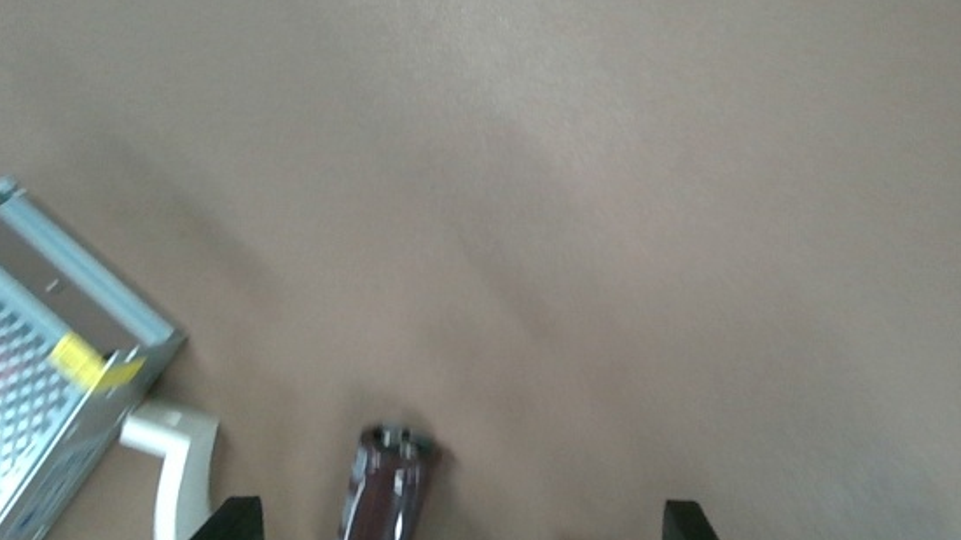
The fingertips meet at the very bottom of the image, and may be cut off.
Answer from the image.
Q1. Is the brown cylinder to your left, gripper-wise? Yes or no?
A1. Yes

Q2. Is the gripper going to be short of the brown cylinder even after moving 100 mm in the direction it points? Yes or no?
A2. No

